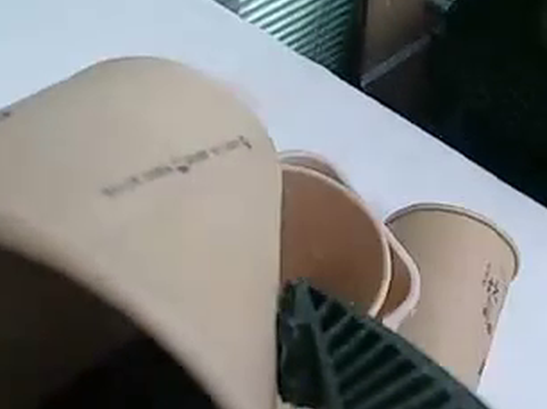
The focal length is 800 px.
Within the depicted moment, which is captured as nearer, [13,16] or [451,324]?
[451,324]

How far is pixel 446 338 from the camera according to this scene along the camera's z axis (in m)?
0.371

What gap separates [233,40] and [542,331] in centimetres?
31.3

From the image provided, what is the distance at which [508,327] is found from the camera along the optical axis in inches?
18.52

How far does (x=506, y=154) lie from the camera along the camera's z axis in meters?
0.875

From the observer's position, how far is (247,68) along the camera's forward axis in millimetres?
597

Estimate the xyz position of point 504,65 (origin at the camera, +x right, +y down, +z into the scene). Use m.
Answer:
(0.255, -0.153, 0.870)

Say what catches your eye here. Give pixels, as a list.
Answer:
- tan paper cup (29,220)

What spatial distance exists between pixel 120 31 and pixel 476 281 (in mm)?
343

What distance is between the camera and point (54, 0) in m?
0.616

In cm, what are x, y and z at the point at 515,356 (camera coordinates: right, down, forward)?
(13.8, 8.7, 45.8)

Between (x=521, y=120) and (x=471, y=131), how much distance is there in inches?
2.44

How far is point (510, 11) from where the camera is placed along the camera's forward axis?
0.878 m

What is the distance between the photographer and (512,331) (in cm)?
46.9

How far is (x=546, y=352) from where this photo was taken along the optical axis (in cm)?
46.2

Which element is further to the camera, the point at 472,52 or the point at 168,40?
the point at 472,52

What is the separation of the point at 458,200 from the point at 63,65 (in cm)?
28.9

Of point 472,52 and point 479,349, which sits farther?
point 472,52
